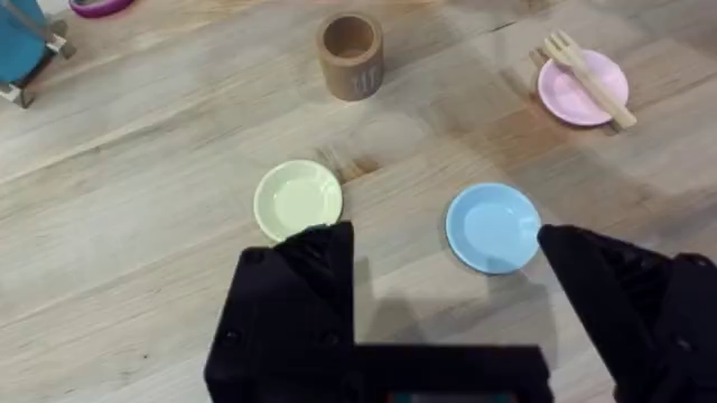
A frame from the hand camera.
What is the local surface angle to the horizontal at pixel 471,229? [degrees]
2°
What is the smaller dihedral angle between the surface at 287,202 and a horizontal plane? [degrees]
1°
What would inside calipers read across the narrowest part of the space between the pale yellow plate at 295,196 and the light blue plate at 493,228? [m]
0.092 m
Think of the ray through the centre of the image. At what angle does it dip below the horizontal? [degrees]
73°
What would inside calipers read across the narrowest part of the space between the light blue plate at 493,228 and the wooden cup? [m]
0.125 m
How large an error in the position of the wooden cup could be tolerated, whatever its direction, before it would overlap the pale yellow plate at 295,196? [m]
0.069 m
